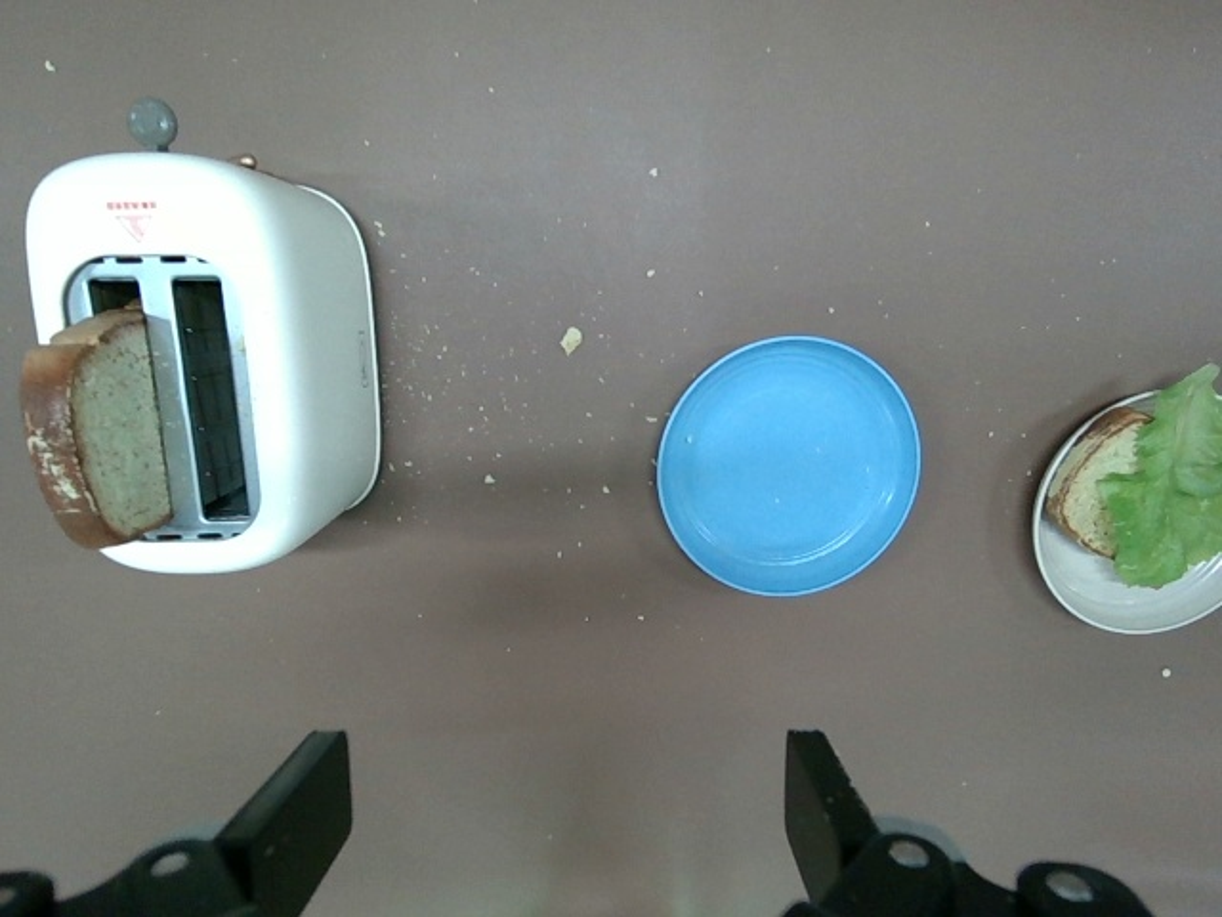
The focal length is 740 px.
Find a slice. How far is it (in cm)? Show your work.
Pixel: (90, 411)
Edges: (77, 323), (111, 545)
Size in pixels = √((111 − 77)² + (545 − 323)²) = 225 px
Physical size ≈ 10.6 cm
Depth = focal length × physical size ÷ size in pixels = 740 × 10.6 ÷ 225 = 34.9 cm
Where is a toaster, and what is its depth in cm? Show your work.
Pixel: (243, 262)
Edges: (185, 154), (234, 570)
Size in pixels = √((234 − 185)² + (570 − 154)²) = 419 px
Physical size ≈ 21.6 cm
Depth = focal length × physical size ÷ size in pixels = 740 × 21.6 ÷ 419 = 38.1 cm
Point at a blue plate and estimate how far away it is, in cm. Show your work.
Pixel: (791, 444)
Edges: (657, 466), (919, 466)
Size in pixels = 919 − 657 = 262 px
Physical size ≈ 19.9 cm
Depth = focal length × physical size ÷ size in pixels = 740 × 19.9 ÷ 262 = 56.2 cm
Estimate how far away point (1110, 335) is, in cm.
56.7
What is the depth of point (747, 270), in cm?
54.4
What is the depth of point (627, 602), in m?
0.594
